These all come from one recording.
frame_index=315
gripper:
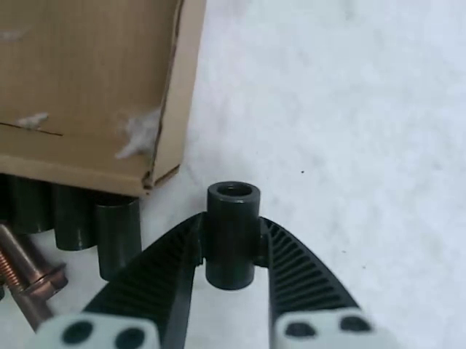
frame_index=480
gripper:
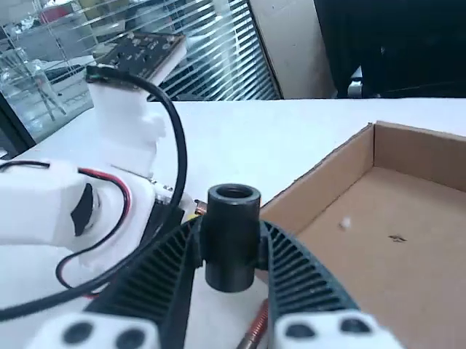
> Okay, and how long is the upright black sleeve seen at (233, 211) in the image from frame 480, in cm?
It comes to about 3.9 cm.
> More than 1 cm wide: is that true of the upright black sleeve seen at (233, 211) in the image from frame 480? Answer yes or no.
Yes
